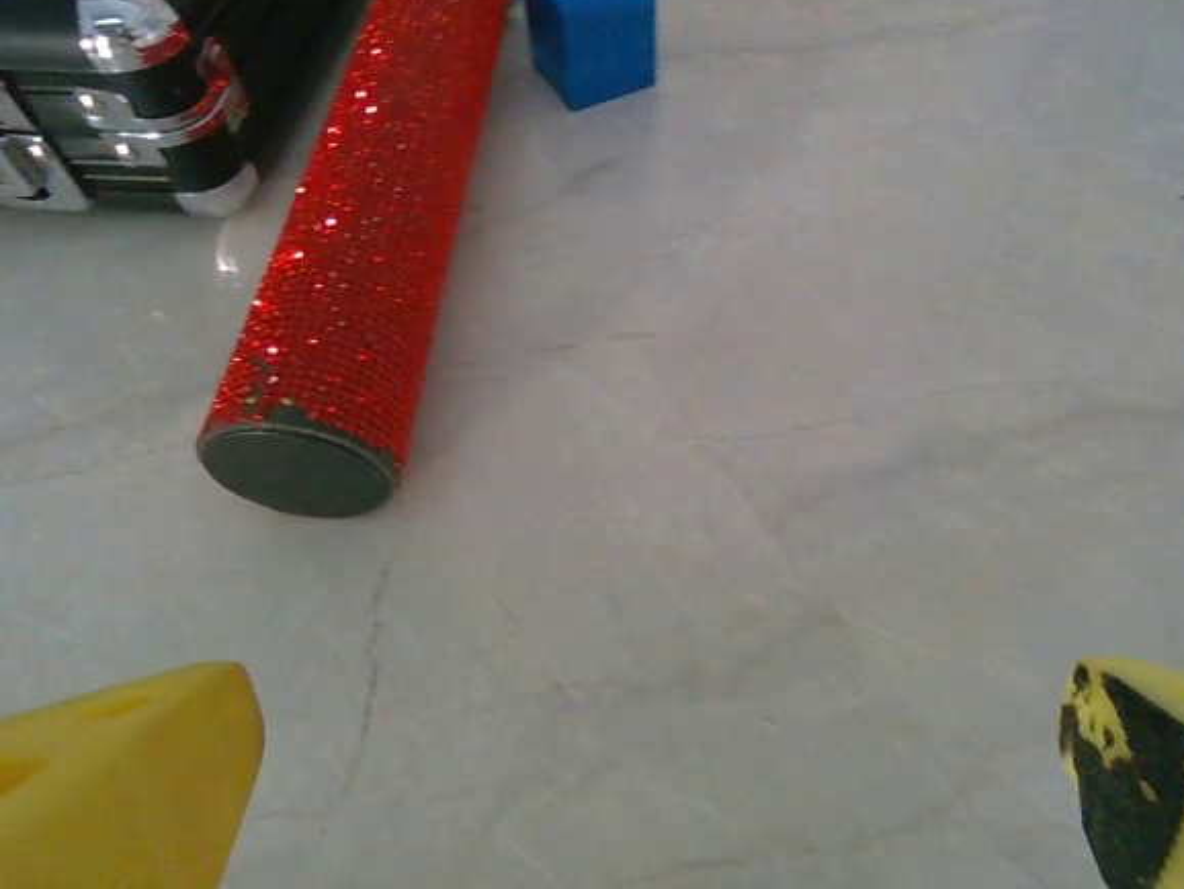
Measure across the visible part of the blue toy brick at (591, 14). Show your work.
Actual size ≈ 4.1 cm
Edge pixels: (528, 25), (656, 3)
Size in pixels = sqrt((656 - 528)^2 + (25 - 3)^2) = 130 px
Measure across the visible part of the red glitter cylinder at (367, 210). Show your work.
Actual size ≈ 3.7 cm
Edge pixels: (300, 184), (452, 244)
Size in pixels = sqrt((452 - 300)^2 + (244 - 184)^2) = 163 px
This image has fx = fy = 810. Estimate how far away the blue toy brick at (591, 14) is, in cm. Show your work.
Distance = focal length * actual size / size in pixels = 810 * 4.1 / 130 = 25.5 cm
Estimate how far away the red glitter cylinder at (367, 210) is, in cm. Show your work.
Distance = focal length * actual size / size in pixels = 810 * 3.7 / 163 = 18.4 cm
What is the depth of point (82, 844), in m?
0.067
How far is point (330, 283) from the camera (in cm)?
16.6
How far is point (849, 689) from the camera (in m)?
0.153
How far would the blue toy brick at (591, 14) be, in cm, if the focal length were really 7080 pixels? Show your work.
Distance = focal length * actual size / size in pixels = 7080 * 4.1 / 130 = 223.3 cm
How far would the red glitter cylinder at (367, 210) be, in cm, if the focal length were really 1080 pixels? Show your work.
Distance = focal length * actual size / size in pixels = 1080 * 3.7 / 163 = 24.5 cm
